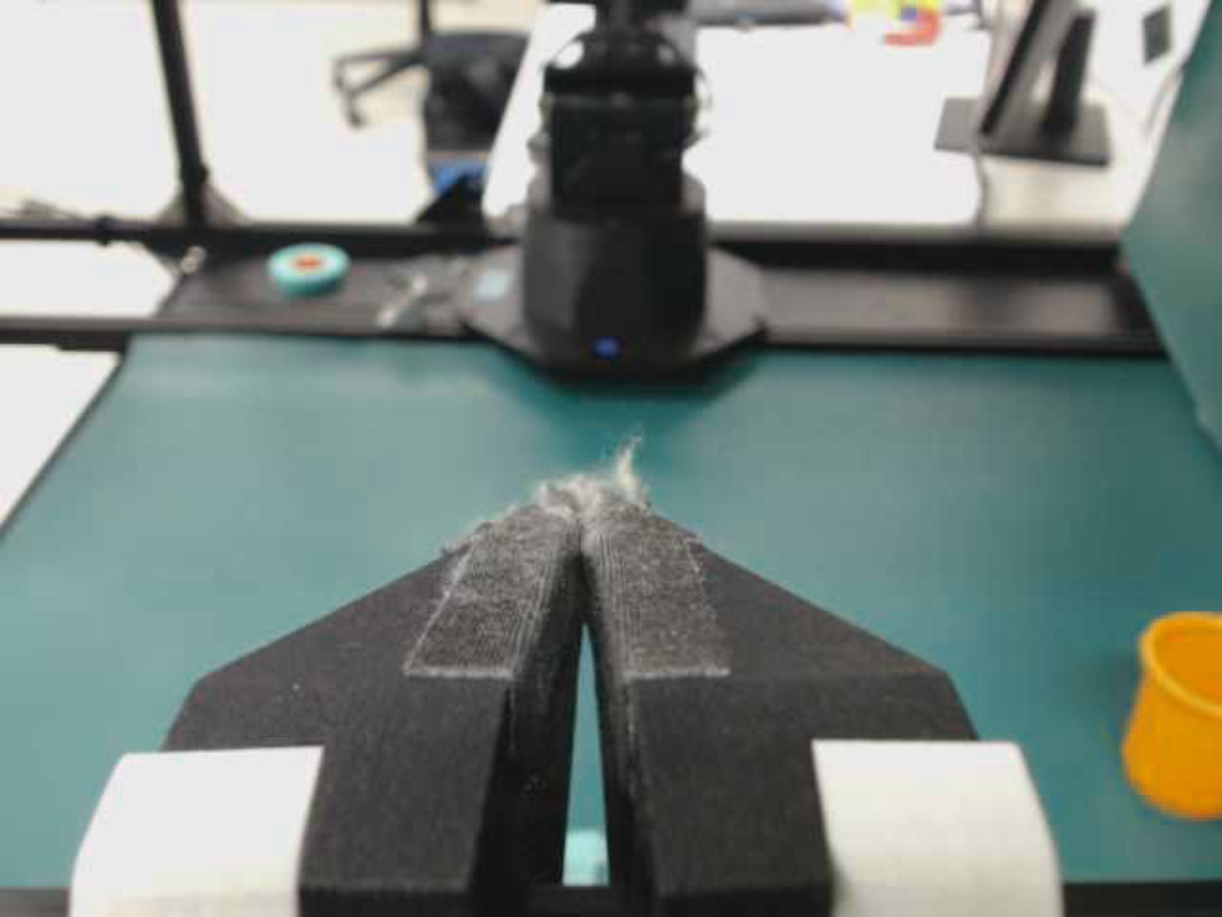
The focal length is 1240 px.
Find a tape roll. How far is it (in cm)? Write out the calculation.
Location: (304, 268)
Opposite edges: (268, 270), (348, 270)
Apparent size = 348 - 268 = 80 px
Actual size: about 5.5 cm
Depth = focal length * actual size / apparent size = 1240 * 5.5 / 80 = 85.2 cm
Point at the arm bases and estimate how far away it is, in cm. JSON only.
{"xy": [615, 247], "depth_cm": 75.0}
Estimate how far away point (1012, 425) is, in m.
0.75
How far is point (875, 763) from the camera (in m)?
0.08
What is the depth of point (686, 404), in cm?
75.2
